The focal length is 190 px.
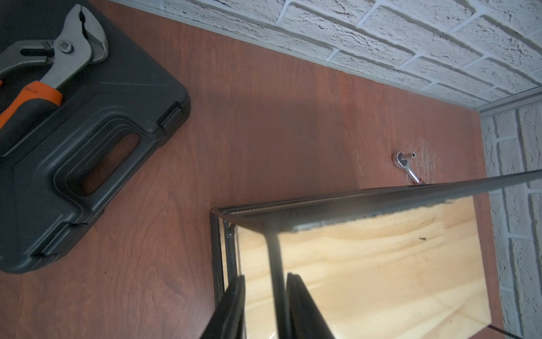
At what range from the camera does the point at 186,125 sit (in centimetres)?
29.1

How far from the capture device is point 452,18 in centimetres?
33.4

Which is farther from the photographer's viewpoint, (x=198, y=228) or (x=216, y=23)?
(x=216, y=23)

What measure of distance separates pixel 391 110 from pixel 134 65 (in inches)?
20.32

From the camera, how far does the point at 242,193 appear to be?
30.6cm

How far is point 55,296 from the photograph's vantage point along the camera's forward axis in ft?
0.72

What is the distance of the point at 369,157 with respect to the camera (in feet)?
1.36

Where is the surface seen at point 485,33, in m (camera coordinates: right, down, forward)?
(0.417, -0.248, 0.363)

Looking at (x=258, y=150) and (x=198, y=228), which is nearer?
(x=198, y=228)

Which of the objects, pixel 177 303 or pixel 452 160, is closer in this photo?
pixel 177 303

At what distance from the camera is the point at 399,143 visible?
45.4cm

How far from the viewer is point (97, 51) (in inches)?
7.61

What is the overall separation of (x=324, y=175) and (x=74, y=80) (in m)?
0.36

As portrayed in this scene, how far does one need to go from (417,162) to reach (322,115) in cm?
28.3

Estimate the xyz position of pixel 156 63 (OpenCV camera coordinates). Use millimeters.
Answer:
(-130, -118, 221)

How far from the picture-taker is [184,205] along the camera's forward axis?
275 mm

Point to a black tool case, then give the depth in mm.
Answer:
(72,147), 185 mm

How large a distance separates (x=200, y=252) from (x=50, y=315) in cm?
17.0
